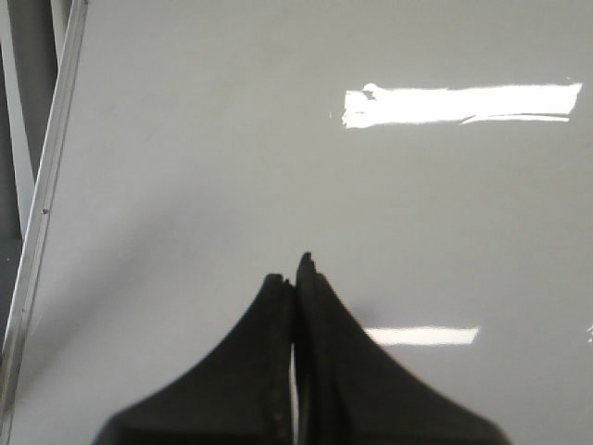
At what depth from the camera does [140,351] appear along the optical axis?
45.7cm

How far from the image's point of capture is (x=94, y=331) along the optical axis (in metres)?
0.462

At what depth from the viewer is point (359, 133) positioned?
0.530 meters

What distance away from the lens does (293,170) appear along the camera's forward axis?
51.8cm

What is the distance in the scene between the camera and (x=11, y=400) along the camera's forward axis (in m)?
0.440

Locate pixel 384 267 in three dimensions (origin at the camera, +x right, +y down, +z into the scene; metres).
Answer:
(0.094, 0.070, 0.488)

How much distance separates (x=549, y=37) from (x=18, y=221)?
65.7cm

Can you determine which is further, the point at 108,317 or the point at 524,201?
the point at 524,201

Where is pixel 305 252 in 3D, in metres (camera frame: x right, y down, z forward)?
(0.009, 0.055, 0.491)

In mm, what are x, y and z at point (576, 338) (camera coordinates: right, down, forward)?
(282, 138, 462)

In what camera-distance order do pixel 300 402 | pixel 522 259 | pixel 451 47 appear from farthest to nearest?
pixel 451 47 > pixel 522 259 > pixel 300 402

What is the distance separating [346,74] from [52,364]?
0.447m

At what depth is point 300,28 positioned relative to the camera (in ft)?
1.877

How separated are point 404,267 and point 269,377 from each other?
437 mm

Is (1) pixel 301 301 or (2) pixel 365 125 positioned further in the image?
(2) pixel 365 125

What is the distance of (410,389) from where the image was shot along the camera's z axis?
0.067 meters

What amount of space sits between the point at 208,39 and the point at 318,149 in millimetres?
198

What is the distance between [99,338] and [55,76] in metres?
0.305

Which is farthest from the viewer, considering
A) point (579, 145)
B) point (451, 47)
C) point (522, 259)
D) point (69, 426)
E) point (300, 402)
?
point (451, 47)

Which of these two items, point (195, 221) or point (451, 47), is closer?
point (195, 221)

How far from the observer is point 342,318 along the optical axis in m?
0.092

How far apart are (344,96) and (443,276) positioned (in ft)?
0.772

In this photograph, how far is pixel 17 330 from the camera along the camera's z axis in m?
0.460
